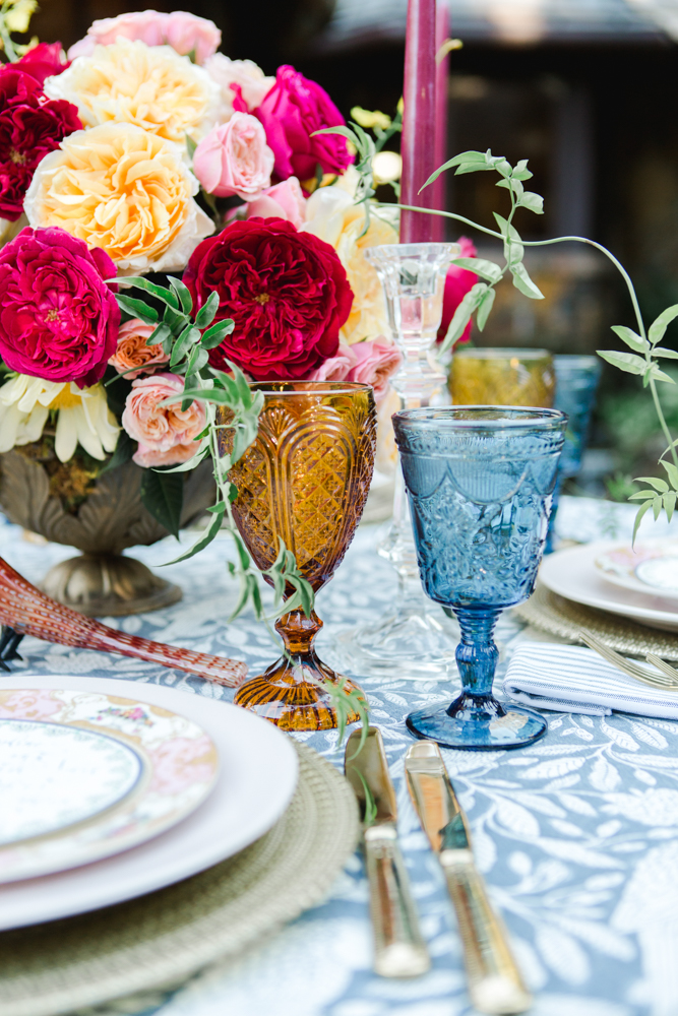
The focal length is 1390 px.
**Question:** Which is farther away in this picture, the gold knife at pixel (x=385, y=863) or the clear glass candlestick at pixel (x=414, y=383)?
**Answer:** clear glass candlestick

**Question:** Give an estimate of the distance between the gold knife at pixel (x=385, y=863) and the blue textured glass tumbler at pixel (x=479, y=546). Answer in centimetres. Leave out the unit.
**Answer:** 16.7

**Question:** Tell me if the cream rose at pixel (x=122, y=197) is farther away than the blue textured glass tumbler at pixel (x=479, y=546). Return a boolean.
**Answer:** True

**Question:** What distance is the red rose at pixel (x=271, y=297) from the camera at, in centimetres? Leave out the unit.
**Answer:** 72.1

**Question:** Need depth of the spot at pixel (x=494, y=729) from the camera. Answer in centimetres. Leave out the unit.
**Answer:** 65.7

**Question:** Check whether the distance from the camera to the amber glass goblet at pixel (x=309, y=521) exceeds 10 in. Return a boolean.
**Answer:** True

